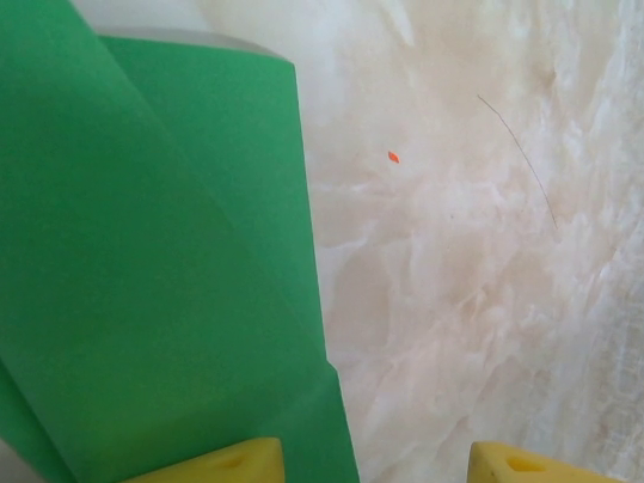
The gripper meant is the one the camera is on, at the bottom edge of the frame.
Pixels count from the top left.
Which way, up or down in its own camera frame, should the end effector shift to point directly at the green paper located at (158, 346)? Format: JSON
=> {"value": "up"}
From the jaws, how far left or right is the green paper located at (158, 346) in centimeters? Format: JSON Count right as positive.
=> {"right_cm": -3.4}
